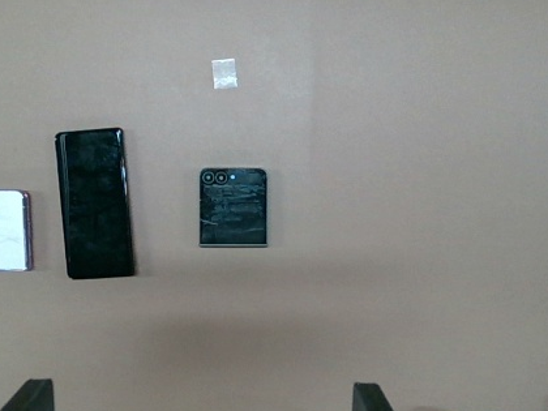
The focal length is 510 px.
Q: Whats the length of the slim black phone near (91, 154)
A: 15.4 cm
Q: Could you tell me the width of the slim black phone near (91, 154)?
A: 7.1 cm
